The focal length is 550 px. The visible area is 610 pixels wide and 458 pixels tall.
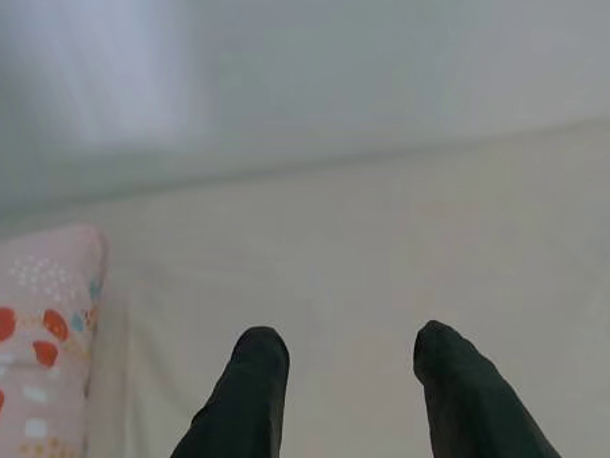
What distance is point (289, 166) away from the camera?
0.912m

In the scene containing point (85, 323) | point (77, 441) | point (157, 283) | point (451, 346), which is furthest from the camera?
point (157, 283)

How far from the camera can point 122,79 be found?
0.818 metres

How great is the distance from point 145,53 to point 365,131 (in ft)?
1.156

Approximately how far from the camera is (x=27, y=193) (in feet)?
2.896

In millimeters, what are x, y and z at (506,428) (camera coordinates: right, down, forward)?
(27, 26, 70)

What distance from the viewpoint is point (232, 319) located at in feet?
2.111

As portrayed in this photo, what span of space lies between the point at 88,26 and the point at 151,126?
15.9 cm

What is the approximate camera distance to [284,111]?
34.08 inches

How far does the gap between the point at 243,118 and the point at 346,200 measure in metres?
0.208

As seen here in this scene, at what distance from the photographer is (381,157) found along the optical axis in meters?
0.912

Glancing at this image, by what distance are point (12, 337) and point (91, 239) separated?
8.44 inches

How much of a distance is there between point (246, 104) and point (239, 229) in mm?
201

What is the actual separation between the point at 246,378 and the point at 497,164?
2.773 feet

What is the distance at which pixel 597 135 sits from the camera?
35.54 inches

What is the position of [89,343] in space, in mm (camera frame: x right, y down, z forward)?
(-228, 121, 574)

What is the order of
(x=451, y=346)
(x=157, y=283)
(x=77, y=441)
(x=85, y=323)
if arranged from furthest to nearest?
(x=157, y=283) → (x=85, y=323) → (x=77, y=441) → (x=451, y=346)

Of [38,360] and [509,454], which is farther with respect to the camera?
[38,360]

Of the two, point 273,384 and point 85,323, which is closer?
point 273,384

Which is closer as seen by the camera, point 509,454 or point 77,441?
point 509,454

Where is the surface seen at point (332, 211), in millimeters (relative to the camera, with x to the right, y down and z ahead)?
(40, -25, 799)

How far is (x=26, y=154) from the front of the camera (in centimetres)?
85.2

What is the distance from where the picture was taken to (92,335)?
59.3cm
